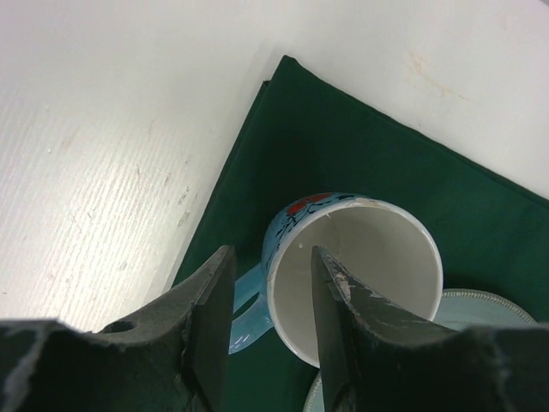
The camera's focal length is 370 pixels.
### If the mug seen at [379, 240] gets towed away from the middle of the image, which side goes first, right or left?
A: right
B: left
A

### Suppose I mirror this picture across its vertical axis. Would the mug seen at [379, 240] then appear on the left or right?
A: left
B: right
A

